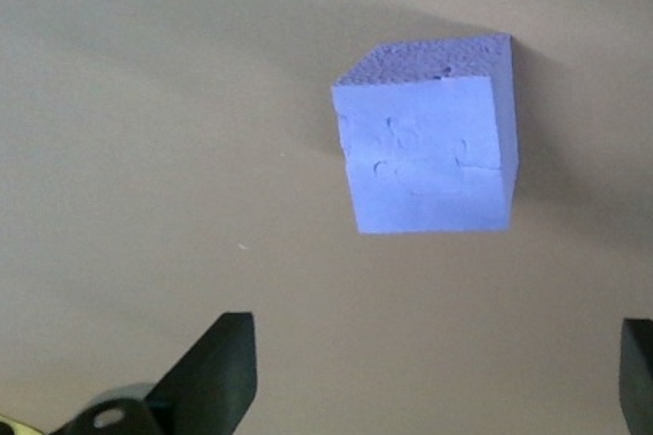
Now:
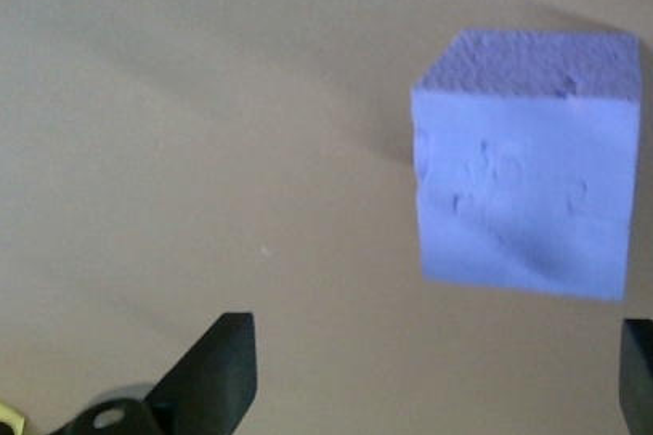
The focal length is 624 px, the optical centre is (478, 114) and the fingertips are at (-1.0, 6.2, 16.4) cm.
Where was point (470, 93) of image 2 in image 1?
[373, 84]
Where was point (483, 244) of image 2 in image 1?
[399, 198]
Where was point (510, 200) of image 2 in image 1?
[413, 161]
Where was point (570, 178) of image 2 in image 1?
[453, 139]
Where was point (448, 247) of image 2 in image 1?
[374, 204]
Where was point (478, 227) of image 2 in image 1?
[394, 185]
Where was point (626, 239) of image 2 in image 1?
[502, 181]
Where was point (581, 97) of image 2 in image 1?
[451, 77]
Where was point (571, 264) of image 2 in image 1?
[465, 205]
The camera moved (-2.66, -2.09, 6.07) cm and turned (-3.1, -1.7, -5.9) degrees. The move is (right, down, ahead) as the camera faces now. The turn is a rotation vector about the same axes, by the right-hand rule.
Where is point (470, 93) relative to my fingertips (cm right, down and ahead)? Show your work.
Same point in image 1: (373, 84)
Lens distortion: small
Without the rotation = (373, 84) rotated by (3.1, 1.7, 5.9) degrees = (397, 41)
Disparity in x = 397 - 470 = -73 px
Pixels from centre = 397 - 478 = -81 px
Depth = (focal length * move right - pixels from centre * move ahead) / disparity = (624 * (-2.66) - (-81) * 6.07) / (-73) = (-1659.84 - (-491.67)) / (-73) = -1168.17 / (-73) = 16.0 cm
Right of the camera = (x - centre x) * depth / focal length = (470 - 478) * 16.0 / 624 = -0.2 cm
Down from the camera = (y - centre y) * depth / focal length = (93 - 114) * 16.0 / 624 = -0.5 cm
From the fingertips = (right, down, depth) - fingertips = (-0.2, -0.5, 16.0) - (-1.0, 6.2, 16.4) = (0.8, -6.7, -0.4) cm
Between the fingers? no
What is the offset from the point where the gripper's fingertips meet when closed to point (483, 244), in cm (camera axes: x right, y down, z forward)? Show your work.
Same point in image 1: (399, 198)
Lens distortion: small
Without the rotation = (399, 198) rotated by (3.1, 1.7, 5.9) degrees = (412, 156)
Disparity in y = 156 - 244 = -88 px
Pixels from centre = 156 - 114 = 42 px
Depth = (focal length * move down - pixels from centre * move ahead) / disparity = (624 * (-2.09) - 42 * 6.07) / (-88) = (-1304.16 - 254.94) / (-88) = -1559.1 / (-88) = 17.7 cm
Right of the camera = (x - centre x) * depth / focal length = (483 - 478) * 17.7 / 624 = 0.1 cm
Down from the camera = (y - centre y) * depth / focal length = (244 - 114) * 17.7 / 624 = 3.7 cm
From the fingertips = (right, down, depth) - fingertips = (0.1, 3.7, 17.7) - (-1.0, 6.2, 16.4) = (1.1, -2.5, 1.3) cm
Between the fingers? no
